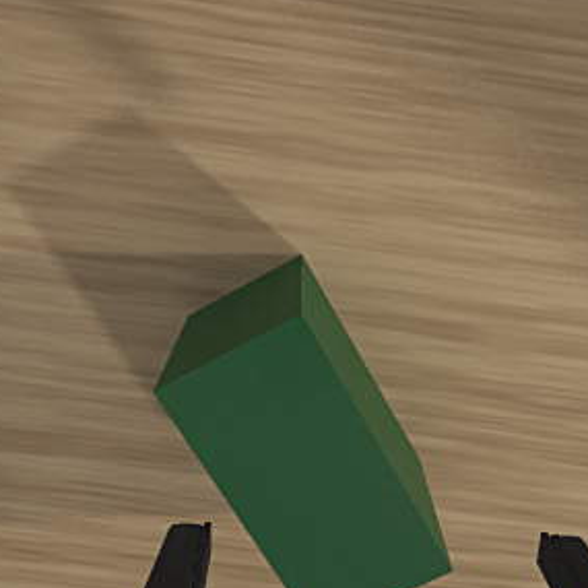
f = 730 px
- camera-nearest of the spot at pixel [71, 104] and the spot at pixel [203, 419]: The spot at pixel [203, 419].
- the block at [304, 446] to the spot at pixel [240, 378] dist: 1.0 in.
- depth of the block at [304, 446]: 7.3 in.
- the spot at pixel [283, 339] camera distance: 7.0 in.
